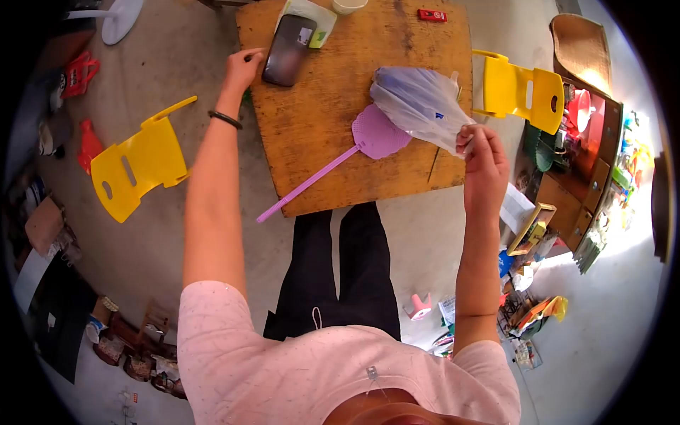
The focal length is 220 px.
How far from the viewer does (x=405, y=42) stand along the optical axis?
1.324ft

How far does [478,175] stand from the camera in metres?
0.234

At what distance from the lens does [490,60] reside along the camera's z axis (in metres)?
0.613

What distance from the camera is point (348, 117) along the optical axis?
500 mm

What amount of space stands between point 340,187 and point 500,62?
957 mm

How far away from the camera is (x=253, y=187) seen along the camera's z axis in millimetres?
1133

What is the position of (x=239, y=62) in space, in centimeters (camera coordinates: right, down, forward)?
(-18.3, -27.3, 31.1)

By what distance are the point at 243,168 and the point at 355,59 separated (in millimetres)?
857

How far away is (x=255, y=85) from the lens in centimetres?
42.1

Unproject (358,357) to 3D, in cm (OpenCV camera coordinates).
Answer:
(2.5, 17.5, 21.2)

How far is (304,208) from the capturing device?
0.627 m

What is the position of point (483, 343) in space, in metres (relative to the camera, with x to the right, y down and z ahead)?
(0.216, 0.200, 0.219)

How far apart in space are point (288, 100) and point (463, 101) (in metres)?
0.476

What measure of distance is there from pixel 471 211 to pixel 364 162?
357mm

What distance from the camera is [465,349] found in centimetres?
23.3

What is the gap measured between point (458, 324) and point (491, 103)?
950 mm

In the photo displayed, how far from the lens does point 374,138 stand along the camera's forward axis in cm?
53.1
